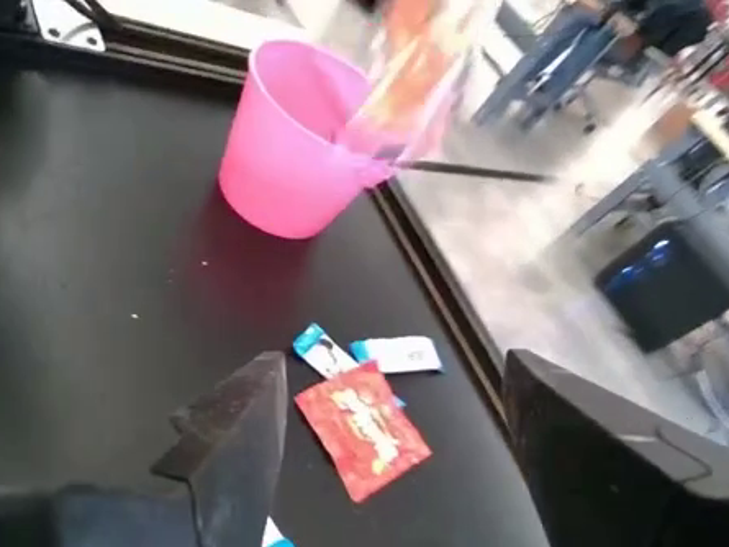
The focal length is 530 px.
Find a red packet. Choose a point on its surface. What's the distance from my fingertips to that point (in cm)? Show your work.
Where the fingertips would meet: pixel (396, 381), depth ~ 10.9 cm
Red packet: pixel (362, 429), depth ~ 38.4 cm
Ahead = object depth - fingertip depth = 38.4 - 10.9 = 27.5 cm
Right of the fingertips ~ 0.3 cm
Down from the fingertips ~ 8.1 cm
Distance = sqrt(ahead**2 + right**2 + down**2) = sqrt(27.5**2 + 0.3**2 + 8.1**2) = 28.7 cm
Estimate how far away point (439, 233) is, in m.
2.289
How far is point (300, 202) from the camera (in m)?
0.441
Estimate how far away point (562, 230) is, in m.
2.986
